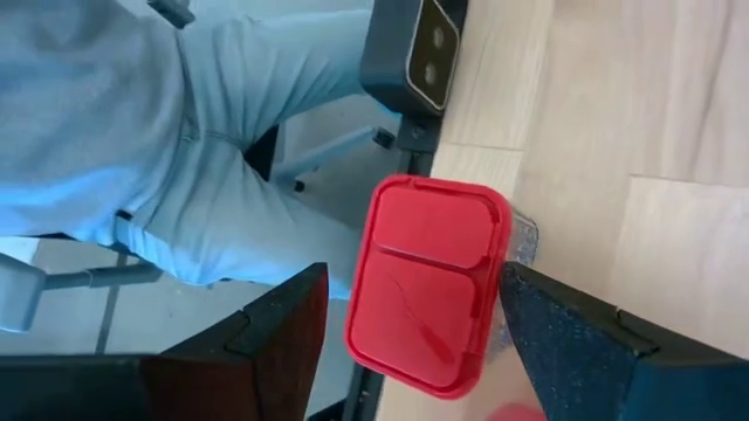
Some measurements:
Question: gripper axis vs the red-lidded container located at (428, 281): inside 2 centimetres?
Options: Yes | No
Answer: Yes

